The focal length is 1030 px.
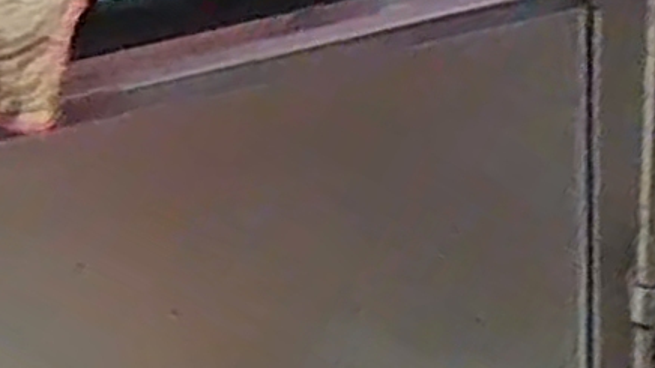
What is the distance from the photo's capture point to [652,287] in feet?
1.97

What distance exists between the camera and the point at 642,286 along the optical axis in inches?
23.56

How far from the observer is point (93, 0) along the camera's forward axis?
0.45 metres

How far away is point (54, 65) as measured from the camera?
45.3cm

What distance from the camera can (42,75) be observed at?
1.495ft

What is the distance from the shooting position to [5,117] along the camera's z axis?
47.4cm

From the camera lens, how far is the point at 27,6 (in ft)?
1.48

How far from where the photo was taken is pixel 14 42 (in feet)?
1.48

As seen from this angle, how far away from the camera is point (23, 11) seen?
0.45 meters
